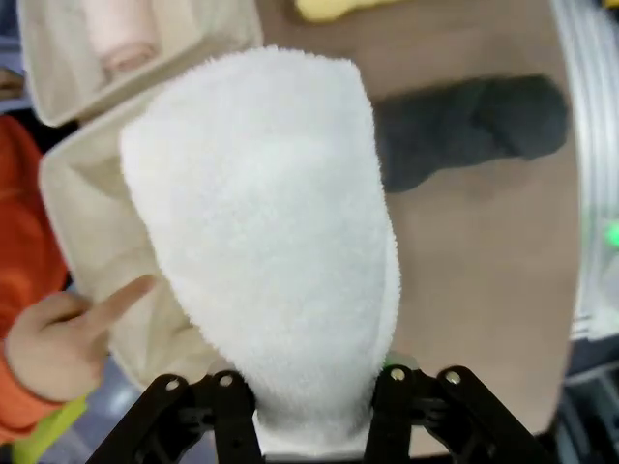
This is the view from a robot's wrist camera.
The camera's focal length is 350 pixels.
Of the two, the spot at (315, 407) and the spot at (594, 119), the farther is the spot at (594, 119).
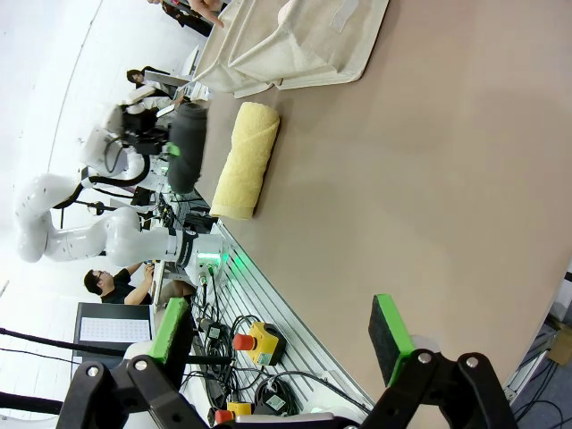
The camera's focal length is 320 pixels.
Of the two, the yellow towel at (244, 160) and the spot at (109, 240), the farther is the spot at (109, 240).
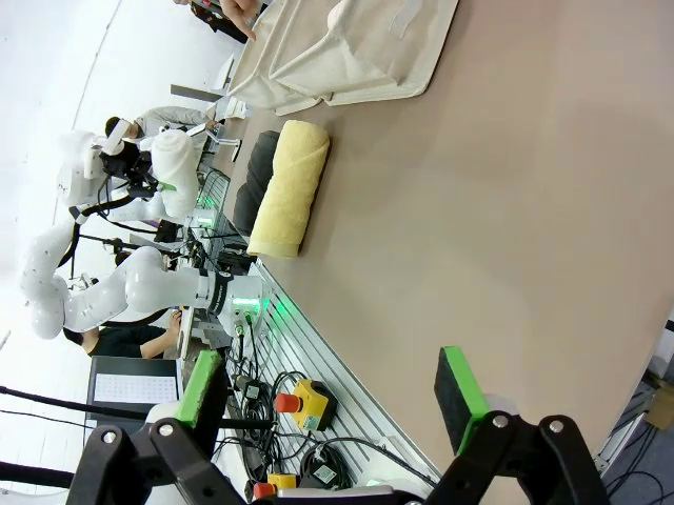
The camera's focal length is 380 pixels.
Of the two, the metal rail at (305, 369) and the red stop button at (290, 401), the farther is the metal rail.
